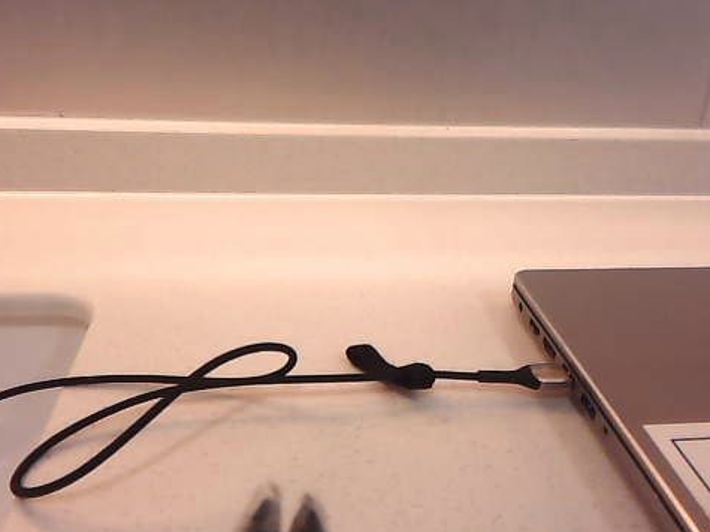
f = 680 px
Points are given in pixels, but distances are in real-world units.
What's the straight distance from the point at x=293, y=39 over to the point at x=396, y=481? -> 33.3 centimeters.
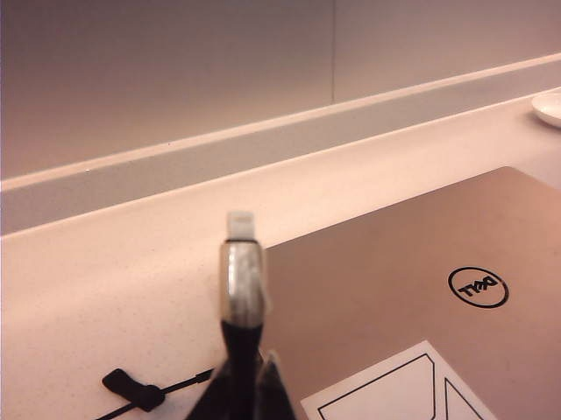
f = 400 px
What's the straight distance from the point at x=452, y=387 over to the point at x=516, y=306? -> 8.5 centimeters.
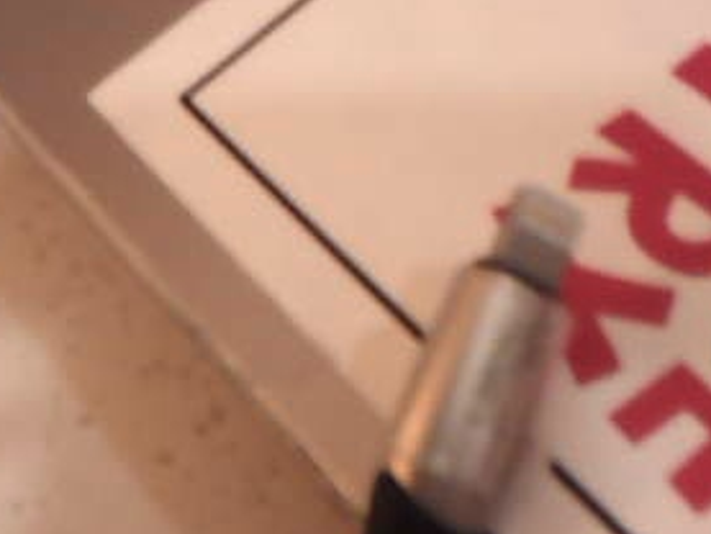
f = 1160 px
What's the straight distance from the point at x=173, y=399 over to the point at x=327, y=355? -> 3.1 centimeters.
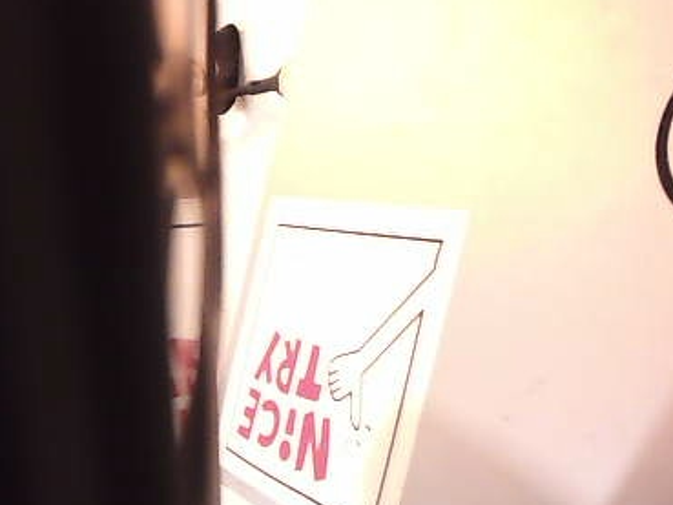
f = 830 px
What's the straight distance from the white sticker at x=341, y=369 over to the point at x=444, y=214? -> 5.2 centimeters.
